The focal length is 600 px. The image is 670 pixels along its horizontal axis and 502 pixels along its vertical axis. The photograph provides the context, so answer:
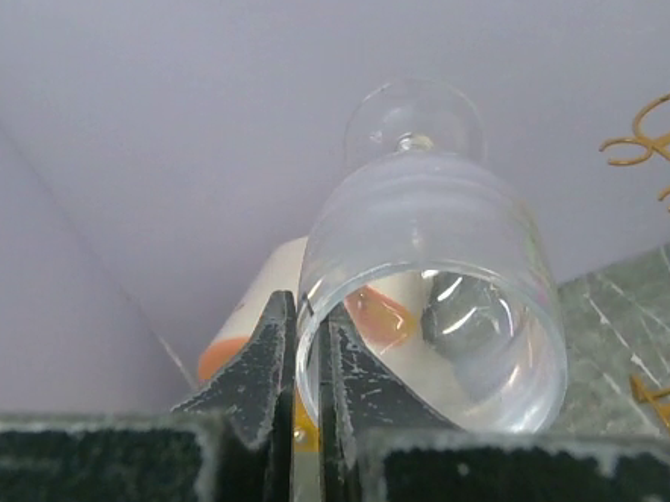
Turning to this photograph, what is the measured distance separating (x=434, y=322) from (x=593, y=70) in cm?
61.4

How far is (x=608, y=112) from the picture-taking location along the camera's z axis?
2.297ft

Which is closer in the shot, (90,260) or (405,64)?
(405,64)

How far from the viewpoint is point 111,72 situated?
0.606m

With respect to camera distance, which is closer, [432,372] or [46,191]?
[432,372]

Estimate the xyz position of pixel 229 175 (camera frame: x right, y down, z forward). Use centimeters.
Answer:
(-12.2, -8.8, 68.3)

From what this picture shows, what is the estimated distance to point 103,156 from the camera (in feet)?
2.144

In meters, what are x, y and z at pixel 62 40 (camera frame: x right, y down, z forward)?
(-0.275, -0.213, 0.583)

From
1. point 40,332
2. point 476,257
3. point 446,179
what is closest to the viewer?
point 476,257

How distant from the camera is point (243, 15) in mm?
593

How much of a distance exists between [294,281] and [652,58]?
47.5 centimetres

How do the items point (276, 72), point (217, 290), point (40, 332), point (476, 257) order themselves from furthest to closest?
point (217, 290), point (276, 72), point (40, 332), point (476, 257)

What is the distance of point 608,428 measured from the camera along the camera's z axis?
24.76 inches

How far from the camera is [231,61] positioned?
2.018 ft

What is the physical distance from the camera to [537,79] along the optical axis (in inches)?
26.30

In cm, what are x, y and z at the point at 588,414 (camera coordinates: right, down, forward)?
(27.4, 17.7, 65.0)

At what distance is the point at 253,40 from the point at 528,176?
36.8 cm

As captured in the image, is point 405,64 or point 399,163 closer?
point 399,163

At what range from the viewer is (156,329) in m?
0.790

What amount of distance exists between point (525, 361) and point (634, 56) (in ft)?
2.115

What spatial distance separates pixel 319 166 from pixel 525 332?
0.560m

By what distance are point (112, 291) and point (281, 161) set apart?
26.6cm

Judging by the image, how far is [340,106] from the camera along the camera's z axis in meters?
0.656
